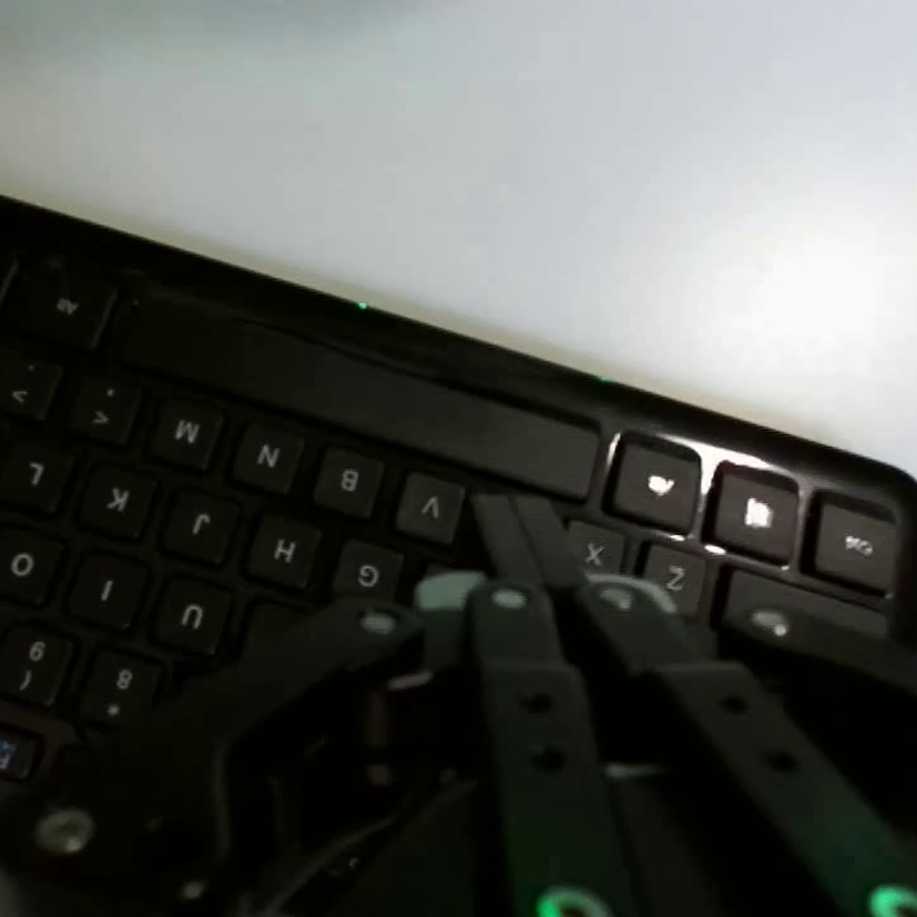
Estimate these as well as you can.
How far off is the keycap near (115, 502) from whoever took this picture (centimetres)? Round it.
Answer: 20 cm
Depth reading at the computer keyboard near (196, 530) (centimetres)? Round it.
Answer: 20 cm
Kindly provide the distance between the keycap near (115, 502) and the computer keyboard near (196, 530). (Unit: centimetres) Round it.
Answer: 2 cm
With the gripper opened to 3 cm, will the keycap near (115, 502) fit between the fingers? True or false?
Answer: true
